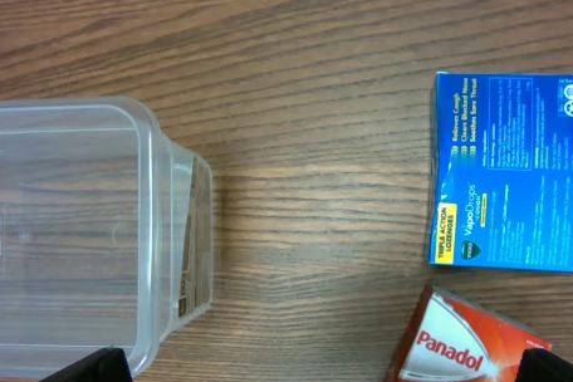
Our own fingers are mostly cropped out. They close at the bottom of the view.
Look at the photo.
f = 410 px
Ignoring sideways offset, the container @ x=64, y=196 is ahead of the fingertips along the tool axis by 211 mm.
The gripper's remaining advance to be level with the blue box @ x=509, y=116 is 163 mm.
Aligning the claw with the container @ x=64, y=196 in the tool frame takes 190 mm to the left and 38 mm down.
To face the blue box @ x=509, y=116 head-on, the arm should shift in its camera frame up.
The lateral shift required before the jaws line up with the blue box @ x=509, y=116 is 108 mm to the right.
